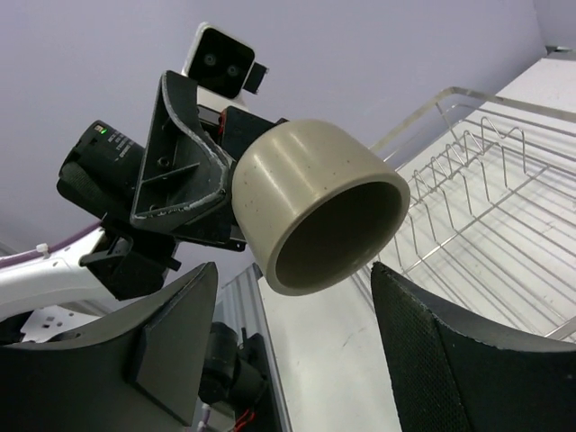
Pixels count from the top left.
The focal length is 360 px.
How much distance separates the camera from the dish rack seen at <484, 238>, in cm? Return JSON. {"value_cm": 47}
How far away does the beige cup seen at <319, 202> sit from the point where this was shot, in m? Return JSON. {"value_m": 0.11}
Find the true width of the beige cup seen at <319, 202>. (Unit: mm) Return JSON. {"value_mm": 69}
